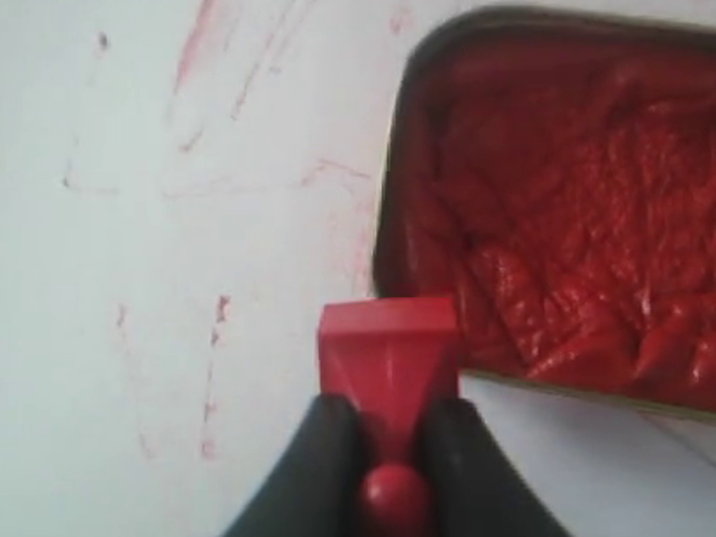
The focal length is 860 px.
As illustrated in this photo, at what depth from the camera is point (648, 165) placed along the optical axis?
0.666 ft

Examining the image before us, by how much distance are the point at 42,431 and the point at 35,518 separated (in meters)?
0.022

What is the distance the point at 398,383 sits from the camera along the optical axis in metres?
0.114

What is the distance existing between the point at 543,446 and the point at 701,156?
79 millimetres

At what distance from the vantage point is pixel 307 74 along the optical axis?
23.0cm

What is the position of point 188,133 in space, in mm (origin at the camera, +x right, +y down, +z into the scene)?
(-45, -36, 233)

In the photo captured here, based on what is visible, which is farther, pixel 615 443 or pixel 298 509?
pixel 615 443

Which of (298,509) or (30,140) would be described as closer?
(298,509)

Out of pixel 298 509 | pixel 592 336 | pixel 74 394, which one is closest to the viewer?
pixel 298 509

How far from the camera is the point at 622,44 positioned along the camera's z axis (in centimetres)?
20.3

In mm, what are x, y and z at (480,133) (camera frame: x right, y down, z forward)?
(30, -33, 210)

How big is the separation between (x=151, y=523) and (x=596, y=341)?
120mm

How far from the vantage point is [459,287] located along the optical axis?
8.10 inches

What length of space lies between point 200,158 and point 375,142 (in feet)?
0.154

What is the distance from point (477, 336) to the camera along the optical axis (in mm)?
203

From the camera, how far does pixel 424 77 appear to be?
0.212m

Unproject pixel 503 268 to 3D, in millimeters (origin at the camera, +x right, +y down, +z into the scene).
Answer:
(35, 0, 206)

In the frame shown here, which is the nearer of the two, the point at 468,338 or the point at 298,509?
the point at 298,509

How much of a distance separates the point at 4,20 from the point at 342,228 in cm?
11.2

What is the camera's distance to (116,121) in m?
0.236

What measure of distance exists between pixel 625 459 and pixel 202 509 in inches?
4.19

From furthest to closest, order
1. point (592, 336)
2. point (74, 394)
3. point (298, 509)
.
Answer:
point (74, 394), point (592, 336), point (298, 509)

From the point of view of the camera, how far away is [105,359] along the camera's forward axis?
22.9cm
